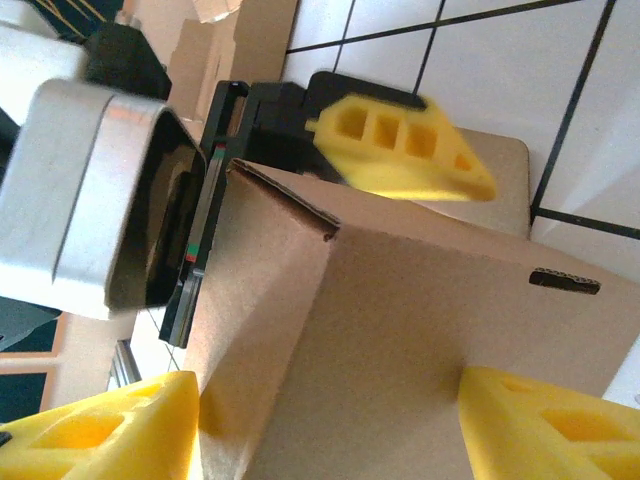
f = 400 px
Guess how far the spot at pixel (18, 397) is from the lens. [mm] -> Around 731 mm.
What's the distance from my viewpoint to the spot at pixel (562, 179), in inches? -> I'd say 7.0 in.
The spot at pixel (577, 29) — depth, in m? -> The spot at pixel (577, 29) sits about 0.181 m away.
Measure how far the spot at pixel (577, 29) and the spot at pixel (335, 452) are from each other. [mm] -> approx 209 mm
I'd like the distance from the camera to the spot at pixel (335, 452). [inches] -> It's 3.2 in away.
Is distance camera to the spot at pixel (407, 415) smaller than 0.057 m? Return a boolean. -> False
